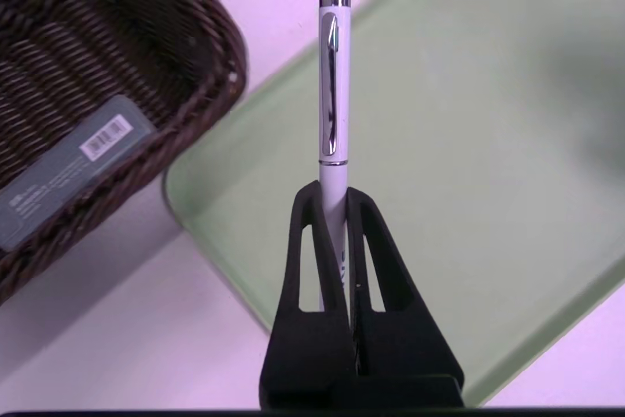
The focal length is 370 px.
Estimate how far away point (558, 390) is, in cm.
26.2
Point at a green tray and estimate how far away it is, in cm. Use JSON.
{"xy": [484, 174], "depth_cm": 27.0}
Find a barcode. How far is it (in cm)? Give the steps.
Position in the image: (106, 138)
Endpoints: (86, 155), (126, 120)
Apparent span = sqrt((126 - 86)**2 + (155 - 120)**2) = 53 px
Real span ~ 3.5 cm
Distance from the camera = focal length * real span / apparent span = 370 * 3.5 / 53 = 24.4 cm
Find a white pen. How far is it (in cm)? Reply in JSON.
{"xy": [333, 87], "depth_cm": 9.6}
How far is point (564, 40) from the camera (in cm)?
27.7
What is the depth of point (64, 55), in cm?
27.1
